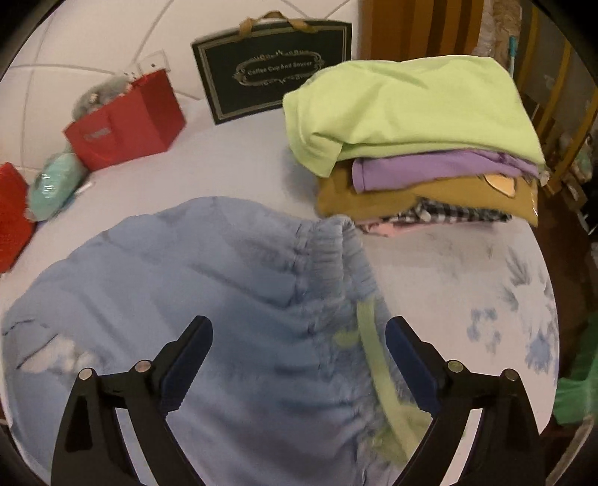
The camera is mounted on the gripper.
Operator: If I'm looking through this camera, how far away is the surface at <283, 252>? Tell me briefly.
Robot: Approximately 20.9 cm.
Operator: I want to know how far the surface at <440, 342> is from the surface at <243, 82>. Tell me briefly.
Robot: Around 46.6 cm, point to point.
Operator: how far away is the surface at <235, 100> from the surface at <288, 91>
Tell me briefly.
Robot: That's roughly 10.1 cm.
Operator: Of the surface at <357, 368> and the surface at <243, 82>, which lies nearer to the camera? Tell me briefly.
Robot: The surface at <357, 368> is nearer the lens.
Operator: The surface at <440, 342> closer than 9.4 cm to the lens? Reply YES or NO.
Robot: NO
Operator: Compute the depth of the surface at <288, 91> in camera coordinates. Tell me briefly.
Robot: That's 35.7 cm.
